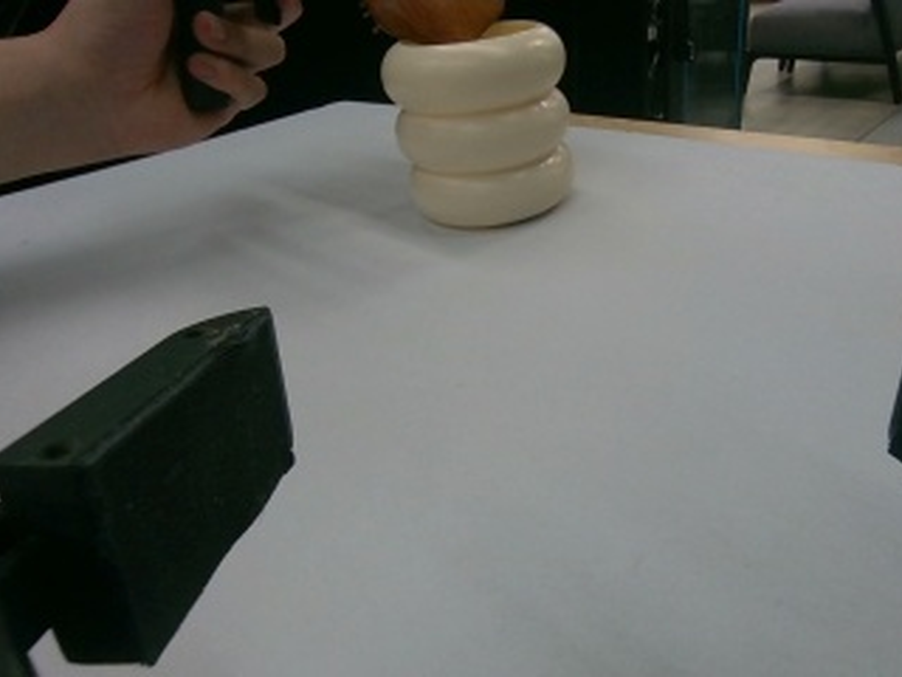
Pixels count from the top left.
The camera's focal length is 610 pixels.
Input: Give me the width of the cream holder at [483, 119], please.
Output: The width across the cream holder at [483, 119] works out to 3.8 in.
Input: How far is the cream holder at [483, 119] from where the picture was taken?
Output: In camera coordinates, the cream holder at [483, 119] has a depth of 12.8 in.
